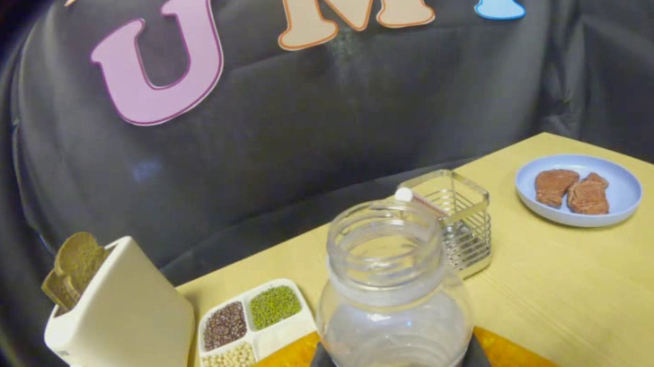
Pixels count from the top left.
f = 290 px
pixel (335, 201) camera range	23 in
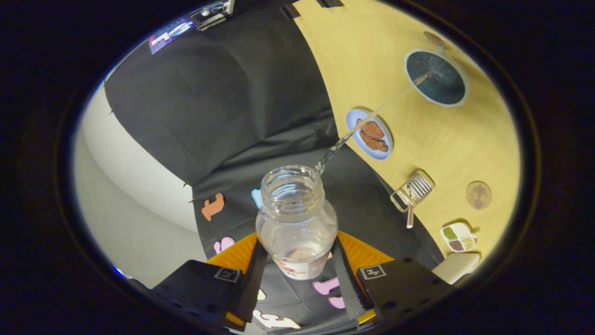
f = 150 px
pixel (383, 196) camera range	25 in
